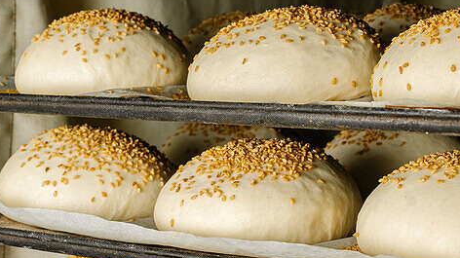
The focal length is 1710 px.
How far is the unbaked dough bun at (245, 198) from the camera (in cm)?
101.8
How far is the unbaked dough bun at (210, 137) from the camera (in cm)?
121.0
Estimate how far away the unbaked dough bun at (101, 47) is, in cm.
107.7
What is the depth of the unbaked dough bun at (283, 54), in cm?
100.3
